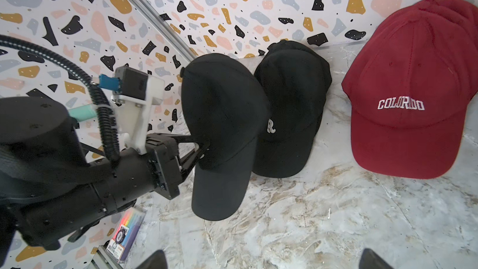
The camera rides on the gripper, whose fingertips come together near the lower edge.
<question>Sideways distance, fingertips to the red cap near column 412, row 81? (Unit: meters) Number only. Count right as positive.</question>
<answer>+0.229</answer>
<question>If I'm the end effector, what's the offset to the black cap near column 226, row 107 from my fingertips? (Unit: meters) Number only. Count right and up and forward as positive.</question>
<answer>-0.064, +0.002, +0.248</answer>
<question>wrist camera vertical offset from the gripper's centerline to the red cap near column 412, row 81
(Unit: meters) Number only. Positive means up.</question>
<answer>+0.039</answer>
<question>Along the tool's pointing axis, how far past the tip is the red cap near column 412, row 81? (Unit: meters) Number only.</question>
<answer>0.254</answer>
